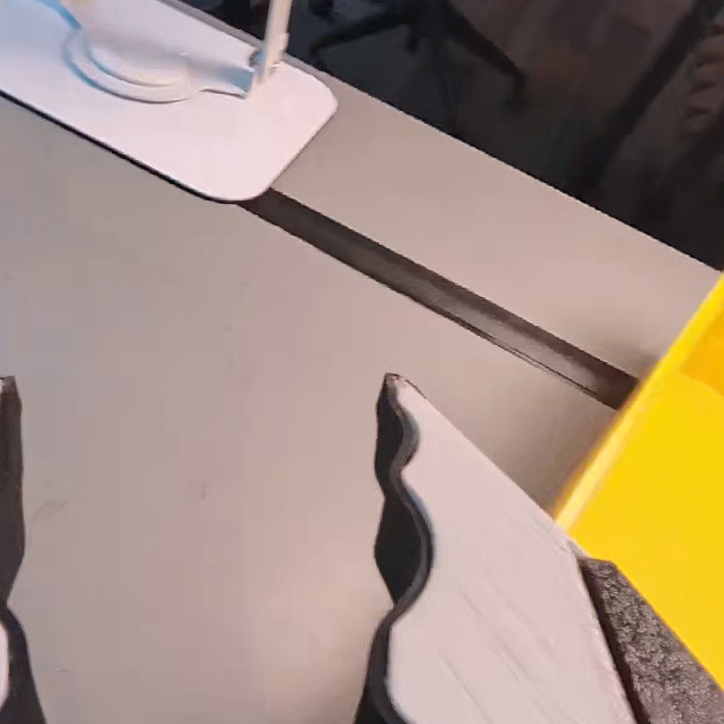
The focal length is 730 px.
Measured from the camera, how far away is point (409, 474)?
0.354ft

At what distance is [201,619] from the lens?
0.24 meters

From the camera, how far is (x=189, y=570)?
249 millimetres

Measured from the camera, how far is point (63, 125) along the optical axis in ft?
1.30

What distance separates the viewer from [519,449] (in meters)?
0.36

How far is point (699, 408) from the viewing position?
426 mm
